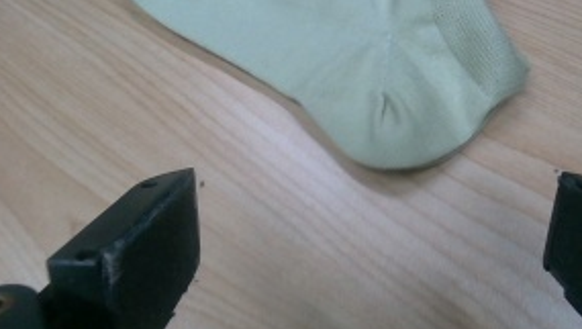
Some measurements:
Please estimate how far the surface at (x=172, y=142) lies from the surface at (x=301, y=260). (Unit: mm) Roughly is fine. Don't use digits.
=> Sixty-eight millimetres
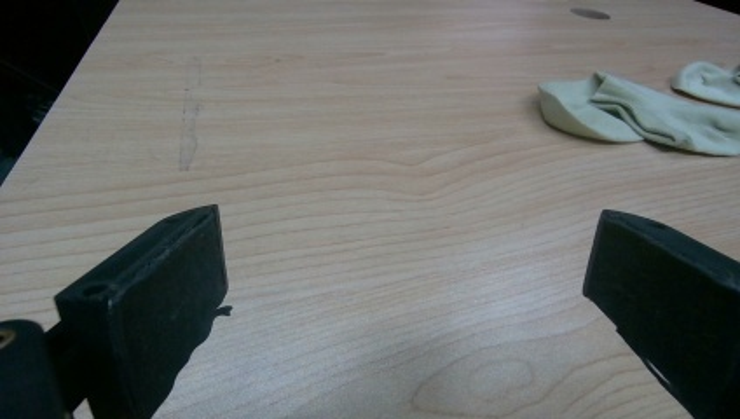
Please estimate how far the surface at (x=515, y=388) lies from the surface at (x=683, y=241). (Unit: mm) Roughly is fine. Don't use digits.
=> Seventy-five millimetres
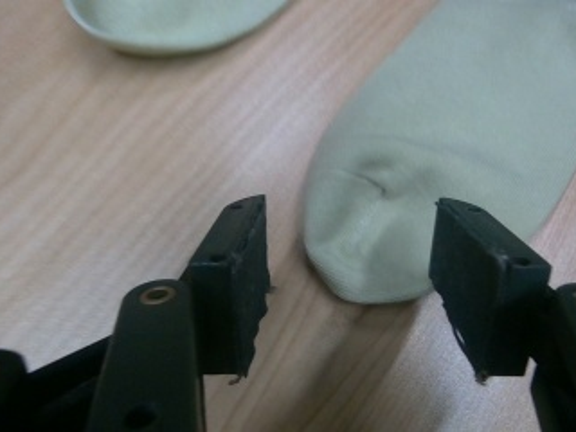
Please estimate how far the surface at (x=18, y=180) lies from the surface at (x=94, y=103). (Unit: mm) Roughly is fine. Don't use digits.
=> Thirty-five millimetres
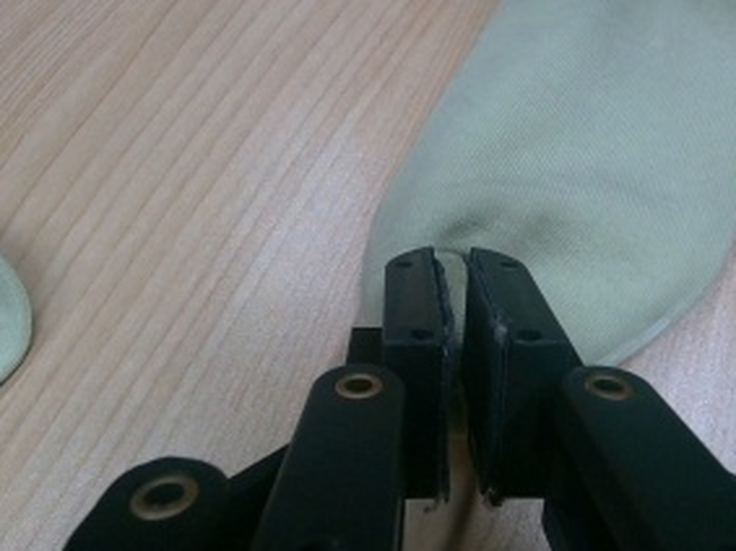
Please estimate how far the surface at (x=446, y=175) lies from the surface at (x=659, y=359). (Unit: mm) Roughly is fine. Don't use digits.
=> Fifty-three millimetres
